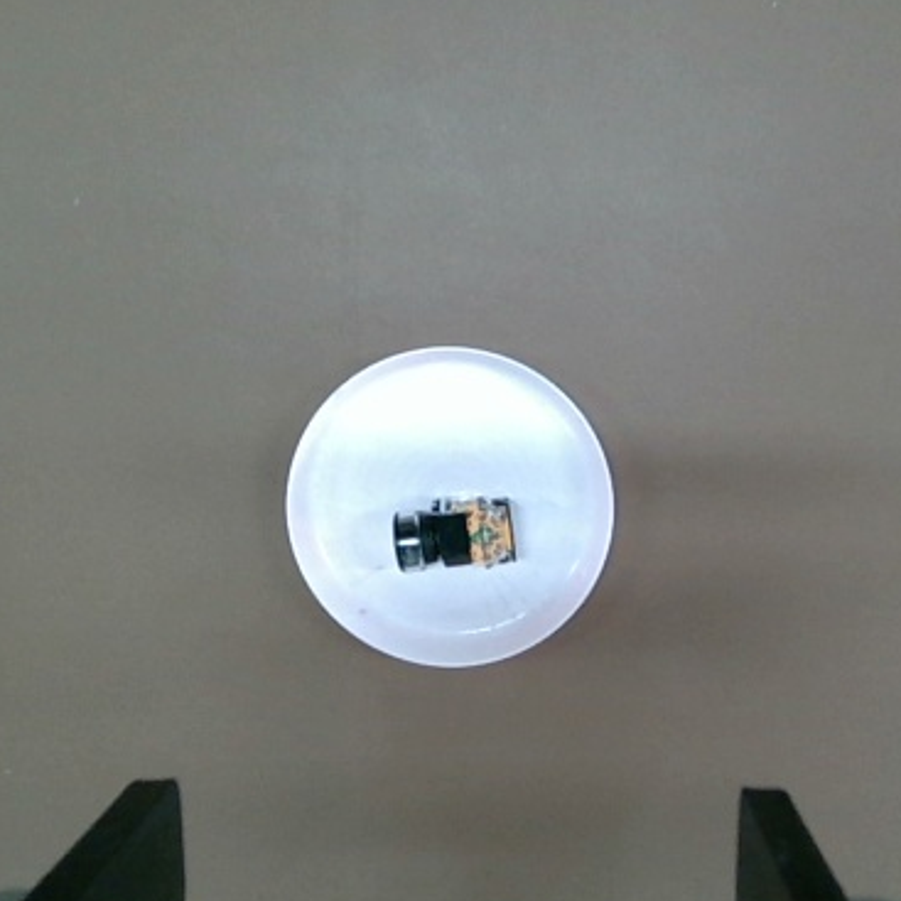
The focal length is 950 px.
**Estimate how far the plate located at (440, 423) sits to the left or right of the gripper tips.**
Something like 3.8 centimetres to the left.

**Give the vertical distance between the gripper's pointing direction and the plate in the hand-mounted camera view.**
Moving 3.9 centimetres up aligns it.

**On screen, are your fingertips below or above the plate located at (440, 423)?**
The fingertips appear below the plate located at (440, 423) in the photo.

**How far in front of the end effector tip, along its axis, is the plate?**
39.1 centimetres more.

